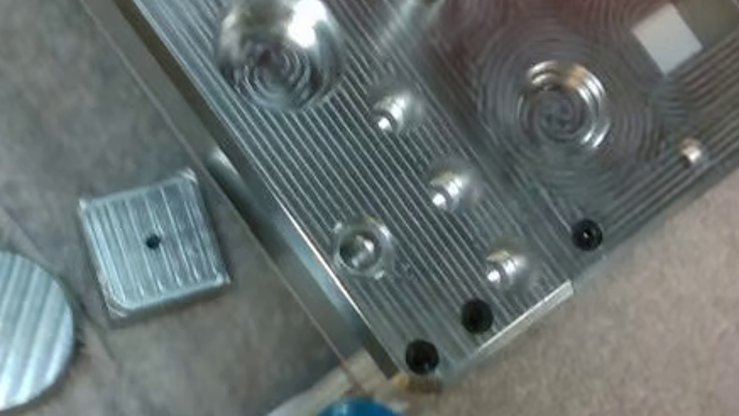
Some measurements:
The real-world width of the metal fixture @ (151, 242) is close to 4 centimetres.
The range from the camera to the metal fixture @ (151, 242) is 32 centimetres.
